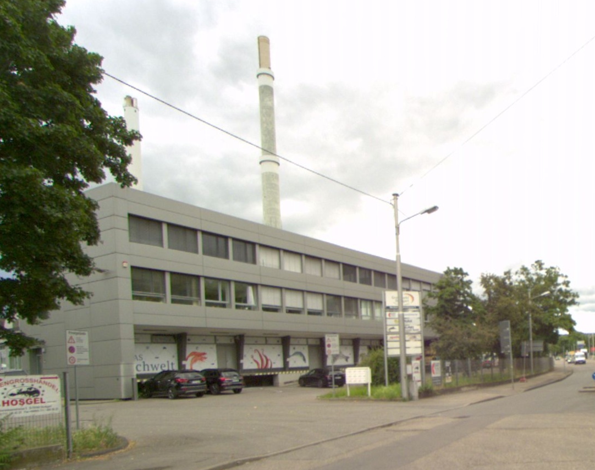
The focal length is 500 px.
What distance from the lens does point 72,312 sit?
11878 mm

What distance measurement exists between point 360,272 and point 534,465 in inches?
1716

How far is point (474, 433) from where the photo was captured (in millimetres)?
10906

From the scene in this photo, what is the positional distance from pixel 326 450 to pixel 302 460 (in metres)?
1.33

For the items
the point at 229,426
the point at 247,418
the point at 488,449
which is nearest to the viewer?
the point at 488,449

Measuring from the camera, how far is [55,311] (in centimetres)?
1247

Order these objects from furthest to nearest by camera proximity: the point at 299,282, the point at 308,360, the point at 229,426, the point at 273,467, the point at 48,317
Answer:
the point at 308,360, the point at 299,282, the point at 229,426, the point at 48,317, the point at 273,467

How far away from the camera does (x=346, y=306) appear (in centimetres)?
4755

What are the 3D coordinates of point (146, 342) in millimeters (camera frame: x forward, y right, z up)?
(36734, -9512, -7260)

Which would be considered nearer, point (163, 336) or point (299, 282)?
point (163, 336)

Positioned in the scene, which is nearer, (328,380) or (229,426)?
(229,426)

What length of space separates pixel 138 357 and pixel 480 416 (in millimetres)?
26576

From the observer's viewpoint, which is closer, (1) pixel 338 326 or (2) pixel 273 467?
(2) pixel 273 467

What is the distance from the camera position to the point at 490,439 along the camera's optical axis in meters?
9.49

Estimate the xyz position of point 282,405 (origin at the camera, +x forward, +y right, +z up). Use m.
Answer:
(22.69, -0.72, -7.52)

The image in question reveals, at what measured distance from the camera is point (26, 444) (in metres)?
11.2

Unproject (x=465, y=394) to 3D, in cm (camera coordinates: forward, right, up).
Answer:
(2584, 911, -850)

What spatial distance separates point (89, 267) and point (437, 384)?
17526 millimetres

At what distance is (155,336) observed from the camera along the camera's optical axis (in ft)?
123

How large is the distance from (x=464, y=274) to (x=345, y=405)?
18.2m

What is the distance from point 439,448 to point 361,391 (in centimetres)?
1569

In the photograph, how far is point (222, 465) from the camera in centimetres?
905

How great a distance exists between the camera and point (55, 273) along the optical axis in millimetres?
10727
